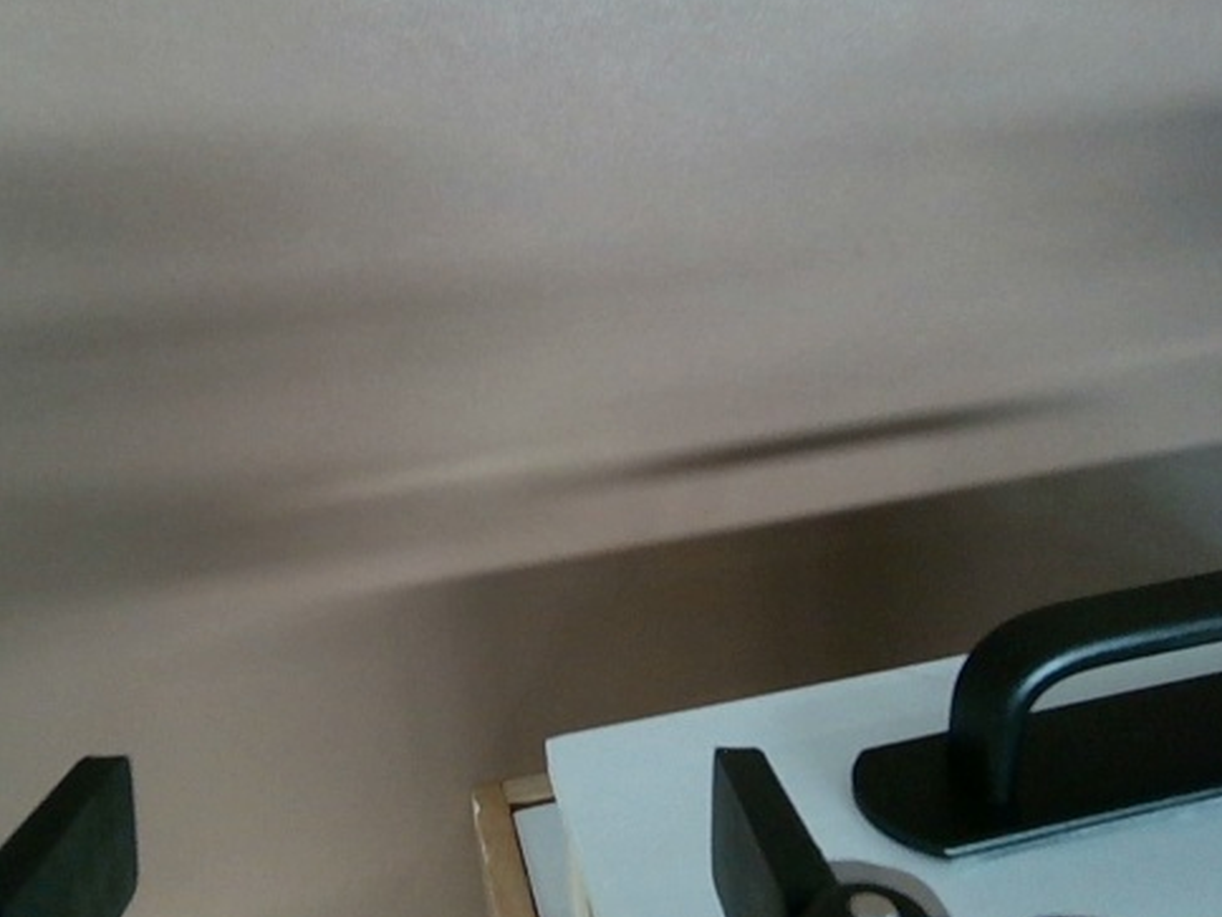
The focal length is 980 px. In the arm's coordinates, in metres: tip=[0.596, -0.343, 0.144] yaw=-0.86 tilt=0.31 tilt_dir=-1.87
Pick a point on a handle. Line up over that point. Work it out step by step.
Handle: pixel (1041, 647)
Spot straight below the gripper: (374, 439)
Error right in the image ≈ 0.120 m
Error up in the image ≈ 0.003 m
Image right, in the arm's axes = (cos(yaw), sin(yaw)) = (cos(-0.86), sin(-0.86)) = (0.652, -0.758)
Image up, in the arm's axes = (-sin(yaw), cos(yaw)) = (0.758, 0.652)
Move = error right × image right + error up × image up = 0.120 × (0.652, -0.758) + 0.003 × (0.758, 0.652) = (0.081, -0.089) m
Target = tip + move = (0.596, -0.343) + (0.081, -0.089) = (0.677, -0.432) m
Distance to move = √(0.081² + (-0.089)²) = 0.120 m
Lined up already (within 0.02 m)? 0.120 ≥ 0.02, so no
